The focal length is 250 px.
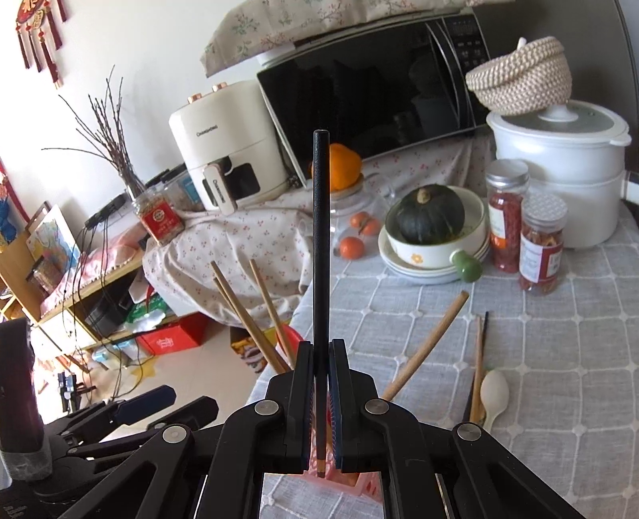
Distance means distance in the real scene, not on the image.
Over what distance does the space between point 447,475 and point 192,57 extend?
3.265ft

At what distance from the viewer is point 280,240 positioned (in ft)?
2.12

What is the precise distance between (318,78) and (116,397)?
1280mm

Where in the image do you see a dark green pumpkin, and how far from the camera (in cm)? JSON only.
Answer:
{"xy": [429, 213], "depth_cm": 36.5}

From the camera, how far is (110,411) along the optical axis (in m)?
0.16

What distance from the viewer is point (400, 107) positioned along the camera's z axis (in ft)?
1.62

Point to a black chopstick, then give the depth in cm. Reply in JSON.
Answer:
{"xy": [321, 239], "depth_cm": 10.9}

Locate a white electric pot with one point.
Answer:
[566,171]

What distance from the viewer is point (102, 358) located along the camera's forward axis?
3.007 feet

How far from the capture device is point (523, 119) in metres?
0.30

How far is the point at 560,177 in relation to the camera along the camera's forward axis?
0.862ft

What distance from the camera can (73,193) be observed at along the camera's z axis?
86.1 cm

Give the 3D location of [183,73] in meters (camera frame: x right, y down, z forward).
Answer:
(-0.415, -0.590, 0.675)

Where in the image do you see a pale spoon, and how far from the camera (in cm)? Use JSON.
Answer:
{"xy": [493, 395], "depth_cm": 24.1}

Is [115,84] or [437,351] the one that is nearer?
[437,351]

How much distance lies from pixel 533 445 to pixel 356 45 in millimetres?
628

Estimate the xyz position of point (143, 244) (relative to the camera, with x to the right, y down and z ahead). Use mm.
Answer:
(-546, -75, 791)

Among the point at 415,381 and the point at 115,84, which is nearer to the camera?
the point at 415,381

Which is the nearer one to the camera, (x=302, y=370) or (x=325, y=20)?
(x=302, y=370)

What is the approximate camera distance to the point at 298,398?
0.272 feet

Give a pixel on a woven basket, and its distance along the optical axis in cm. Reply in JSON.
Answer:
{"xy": [523, 81], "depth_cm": 25.2}
